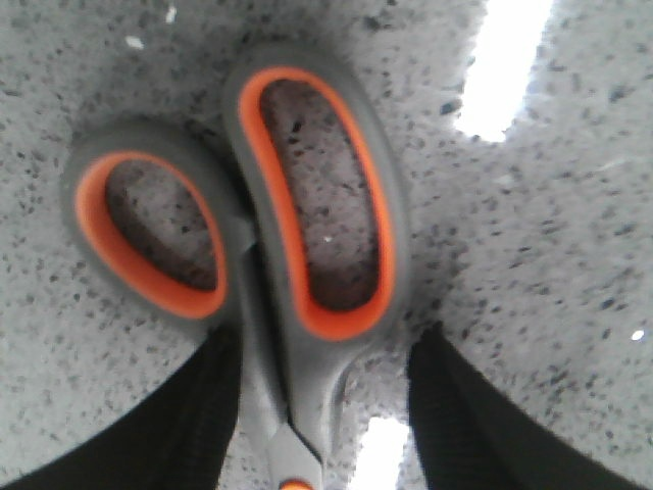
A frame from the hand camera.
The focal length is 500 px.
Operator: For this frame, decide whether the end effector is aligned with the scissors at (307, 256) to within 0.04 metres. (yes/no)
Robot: yes
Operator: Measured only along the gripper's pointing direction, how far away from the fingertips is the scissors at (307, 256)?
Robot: 0.016 metres
